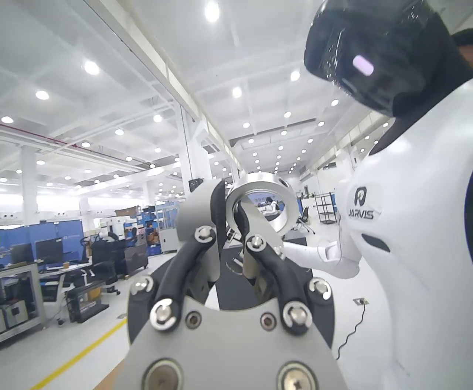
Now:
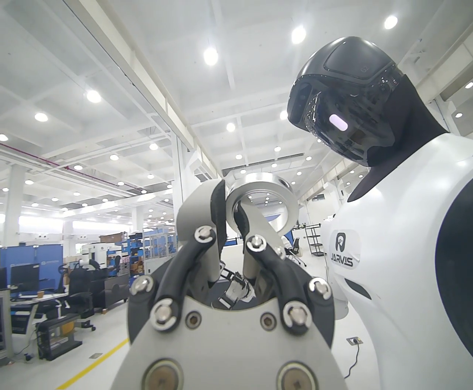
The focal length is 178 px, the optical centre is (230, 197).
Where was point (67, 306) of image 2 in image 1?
[92, 274]
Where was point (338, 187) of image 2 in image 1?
[351, 154]
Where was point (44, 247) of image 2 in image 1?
[64, 223]
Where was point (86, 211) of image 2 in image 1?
[99, 187]
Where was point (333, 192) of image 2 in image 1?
[346, 160]
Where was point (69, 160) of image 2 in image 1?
[76, 137]
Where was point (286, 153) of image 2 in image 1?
[297, 119]
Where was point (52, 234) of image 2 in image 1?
[70, 211]
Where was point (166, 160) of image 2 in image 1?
[172, 133]
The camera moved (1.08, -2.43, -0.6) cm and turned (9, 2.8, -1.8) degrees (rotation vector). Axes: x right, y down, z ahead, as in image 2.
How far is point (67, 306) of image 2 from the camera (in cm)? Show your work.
In image 1: (92, 274)
Lens distortion: too large to triangulate
Estimated depth ≈ 279.1 cm
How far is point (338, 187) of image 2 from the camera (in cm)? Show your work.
In image 1: (351, 154)
Lens distortion: small
Corrected for the turn = (351, 154) rotated by (-9, -2.8, 1.8) degrees = (337, 187)
Disparity in x = 337 − 338 = -1 px, too small to triangulate
Estimated depth ≈ 726.8 cm
